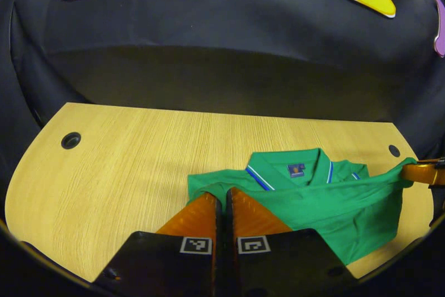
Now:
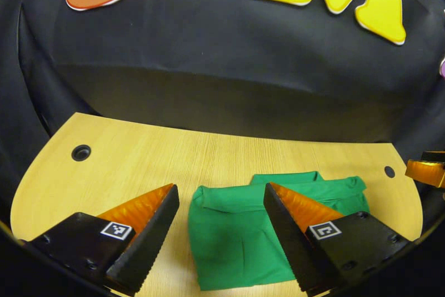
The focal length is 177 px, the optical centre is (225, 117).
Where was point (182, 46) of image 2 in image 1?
[171, 22]
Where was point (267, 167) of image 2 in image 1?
[266, 144]
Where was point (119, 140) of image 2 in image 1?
[110, 125]
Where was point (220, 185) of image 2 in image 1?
[216, 166]
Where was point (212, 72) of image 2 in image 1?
[203, 45]
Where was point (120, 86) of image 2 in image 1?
[110, 68]
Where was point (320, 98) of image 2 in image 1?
[315, 69]
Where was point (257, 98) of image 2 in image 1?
[251, 71]
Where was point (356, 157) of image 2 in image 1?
[358, 135]
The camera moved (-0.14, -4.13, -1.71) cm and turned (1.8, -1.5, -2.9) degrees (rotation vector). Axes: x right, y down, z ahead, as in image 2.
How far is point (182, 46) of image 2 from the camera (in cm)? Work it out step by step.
Same point in image 1: (171, 22)
Lens distortion: too large to triangulate
Estimated depth ≈ 27.2 cm
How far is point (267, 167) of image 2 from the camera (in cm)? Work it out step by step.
Same point in image 1: (266, 144)
Lens distortion: too large to triangulate
Estimated depth ≈ 34.2 cm
